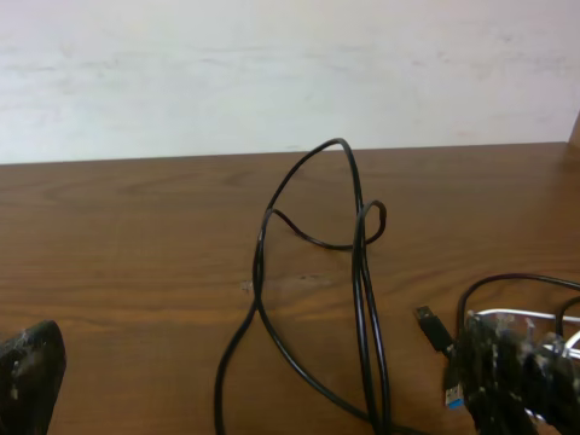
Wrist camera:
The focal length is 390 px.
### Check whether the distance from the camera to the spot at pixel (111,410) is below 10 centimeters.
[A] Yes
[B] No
B

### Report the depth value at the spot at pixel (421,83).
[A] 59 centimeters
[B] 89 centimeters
A

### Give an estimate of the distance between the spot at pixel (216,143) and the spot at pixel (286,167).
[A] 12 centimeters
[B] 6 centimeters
A

